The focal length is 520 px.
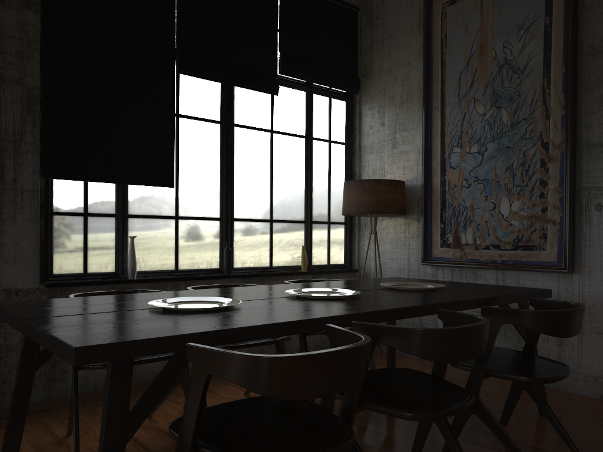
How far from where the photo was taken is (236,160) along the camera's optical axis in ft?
18.8

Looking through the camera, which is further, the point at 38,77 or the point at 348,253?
the point at 348,253

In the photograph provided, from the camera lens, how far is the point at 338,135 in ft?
22.0

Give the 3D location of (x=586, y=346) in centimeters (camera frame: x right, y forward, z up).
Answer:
(256, 468, -93)

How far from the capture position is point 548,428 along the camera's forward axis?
3868mm

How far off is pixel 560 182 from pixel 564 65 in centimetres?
107

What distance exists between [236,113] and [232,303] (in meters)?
3.28

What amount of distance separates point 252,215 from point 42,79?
245cm

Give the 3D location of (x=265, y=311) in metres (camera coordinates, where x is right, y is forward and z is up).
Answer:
(-0.19, 2.81, -0.37)

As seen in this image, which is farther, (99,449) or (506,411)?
(506,411)

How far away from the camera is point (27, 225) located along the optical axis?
432cm

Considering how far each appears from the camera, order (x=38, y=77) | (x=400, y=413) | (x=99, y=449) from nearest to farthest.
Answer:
(x=99, y=449), (x=400, y=413), (x=38, y=77)

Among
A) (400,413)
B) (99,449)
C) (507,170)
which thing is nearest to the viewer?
(99,449)

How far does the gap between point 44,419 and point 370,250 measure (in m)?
4.13

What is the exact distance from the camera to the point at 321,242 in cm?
656

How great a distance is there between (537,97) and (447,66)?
115 cm

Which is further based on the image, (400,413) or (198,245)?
(198,245)

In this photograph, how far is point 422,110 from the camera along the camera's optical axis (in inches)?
233

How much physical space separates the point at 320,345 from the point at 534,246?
108 inches

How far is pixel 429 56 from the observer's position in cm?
599

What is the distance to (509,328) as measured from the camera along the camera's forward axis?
525 centimetres

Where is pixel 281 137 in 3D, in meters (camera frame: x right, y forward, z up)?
(-0.24, 6.13, 1.24)

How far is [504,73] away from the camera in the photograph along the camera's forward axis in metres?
5.22
